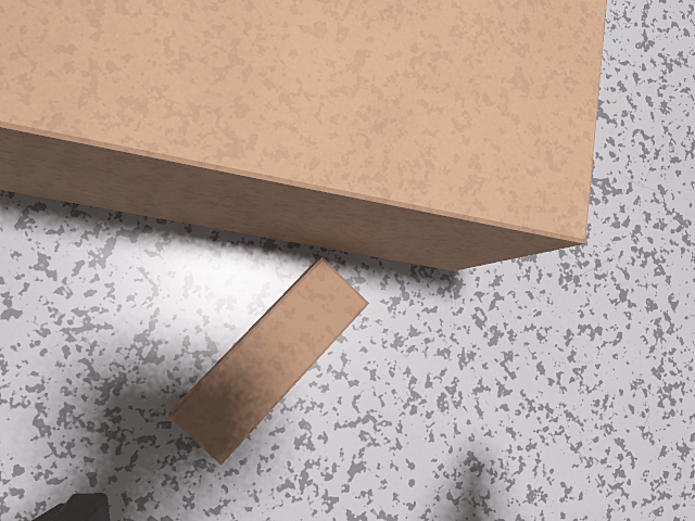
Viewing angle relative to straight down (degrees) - 14°
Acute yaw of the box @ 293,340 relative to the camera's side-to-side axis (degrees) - 47°
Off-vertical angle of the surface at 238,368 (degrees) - 90°
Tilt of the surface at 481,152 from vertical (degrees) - 90°
